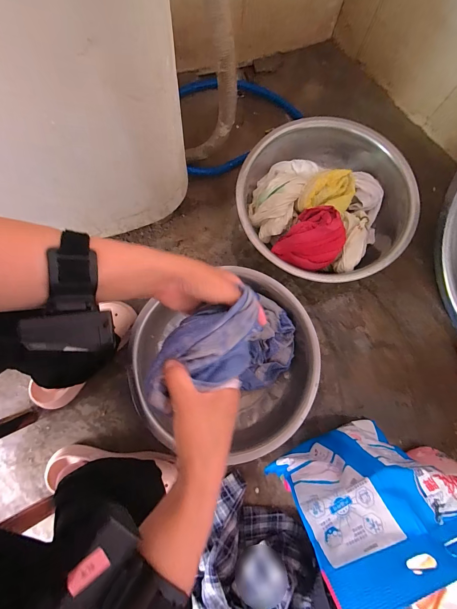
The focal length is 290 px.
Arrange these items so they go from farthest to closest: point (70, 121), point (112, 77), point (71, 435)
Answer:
point (71, 435) > point (70, 121) > point (112, 77)

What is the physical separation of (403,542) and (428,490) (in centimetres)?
7.9

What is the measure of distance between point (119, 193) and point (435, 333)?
711 mm

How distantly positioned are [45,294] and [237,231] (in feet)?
1.67

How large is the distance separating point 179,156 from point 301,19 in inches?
20.42

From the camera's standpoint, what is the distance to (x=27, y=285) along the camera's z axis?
224mm

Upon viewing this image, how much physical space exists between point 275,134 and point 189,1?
0.930 feet

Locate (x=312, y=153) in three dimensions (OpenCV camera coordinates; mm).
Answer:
(202, -362, 687)

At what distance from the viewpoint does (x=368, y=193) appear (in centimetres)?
62.3

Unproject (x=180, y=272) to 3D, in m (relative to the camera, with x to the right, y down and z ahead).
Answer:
(-0.045, -0.030, 0.269)

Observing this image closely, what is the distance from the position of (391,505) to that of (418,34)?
86.4 centimetres

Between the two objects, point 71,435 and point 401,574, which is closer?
point 401,574

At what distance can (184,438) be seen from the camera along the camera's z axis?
9.37 inches

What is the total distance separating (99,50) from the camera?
24.1cm

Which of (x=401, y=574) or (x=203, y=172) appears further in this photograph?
(x=203, y=172)

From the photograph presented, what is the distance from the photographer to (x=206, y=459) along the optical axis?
0.758 ft

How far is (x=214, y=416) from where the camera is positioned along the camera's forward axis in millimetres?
250

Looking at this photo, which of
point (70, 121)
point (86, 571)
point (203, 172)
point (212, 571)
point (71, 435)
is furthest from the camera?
point (203, 172)

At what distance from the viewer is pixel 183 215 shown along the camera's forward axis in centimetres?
70.2

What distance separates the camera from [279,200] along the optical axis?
0.58 metres

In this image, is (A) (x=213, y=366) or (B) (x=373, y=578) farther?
(B) (x=373, y=578)

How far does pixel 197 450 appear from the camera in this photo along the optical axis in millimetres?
234

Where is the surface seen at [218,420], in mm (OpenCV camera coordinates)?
(-8, 101, 248)
